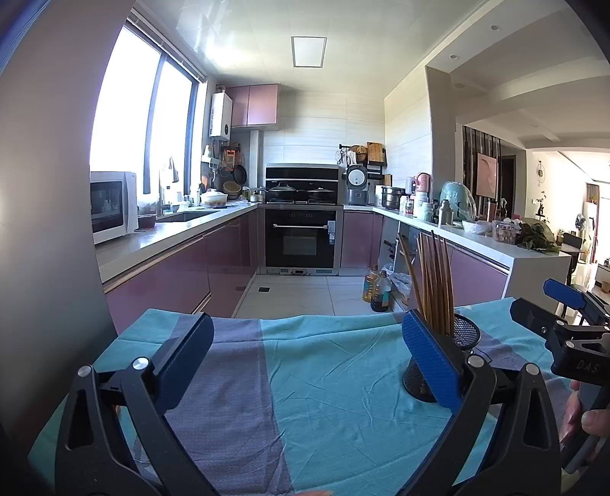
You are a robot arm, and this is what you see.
camera range to the holder seen at (465, 336): 0.8 ft
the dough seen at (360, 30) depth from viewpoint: not in view
Distance (the surface at (489, 182), the surface at (263, 281)): 11.3 ft
camera range to the surface at (503, 187): 9.1 ft
